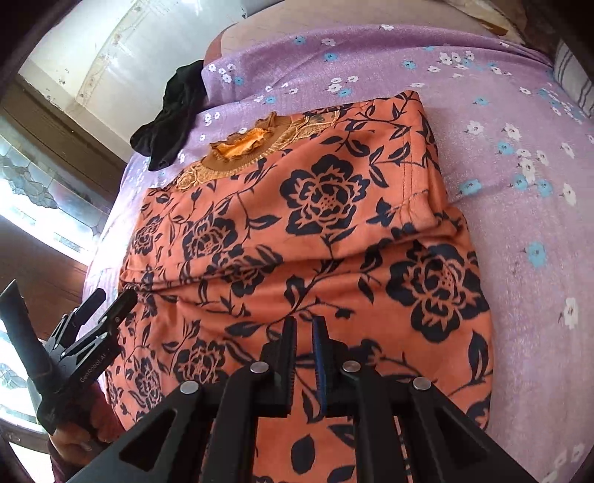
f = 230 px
[request] Quick one: depth of the point at (146,133) in inches?
[reply] 17.3
[request] When you look at this picture and think about how far things are from the camera, which would you say is nearer, the point at (463,105) or the point at (145,294)?
[reply] point at (463,105)
[request] If I'm looking through this camera, how far away is the point at (426,97) in inches?
[reply] 8.0
[request] Could you estimate how far the point at (243,361) is from the camera in inches?
[reply] 6.4
[request] At what distance from the camera does the point at (205,276) appear in inches?
[reply] 8.3
[request] What is the depth value of the point at (427,343) in inches?
[reply] 4.8
